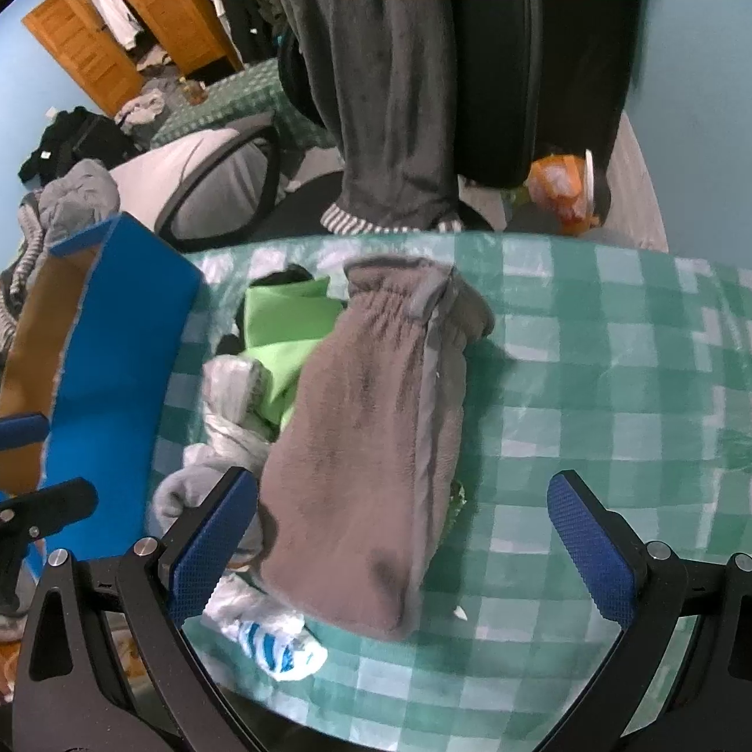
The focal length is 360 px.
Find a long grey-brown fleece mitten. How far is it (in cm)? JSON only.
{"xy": [368, 456], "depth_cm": 17.6}
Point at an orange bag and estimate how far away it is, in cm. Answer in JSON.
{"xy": [560, 184], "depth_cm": 64.3}
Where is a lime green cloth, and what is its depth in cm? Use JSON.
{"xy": [281, 341], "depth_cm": 23.1}
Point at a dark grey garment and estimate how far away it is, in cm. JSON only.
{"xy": [391, 101], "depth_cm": 38.7}
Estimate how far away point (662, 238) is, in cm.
50.4
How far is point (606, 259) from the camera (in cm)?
21.9
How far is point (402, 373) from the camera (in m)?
0.176
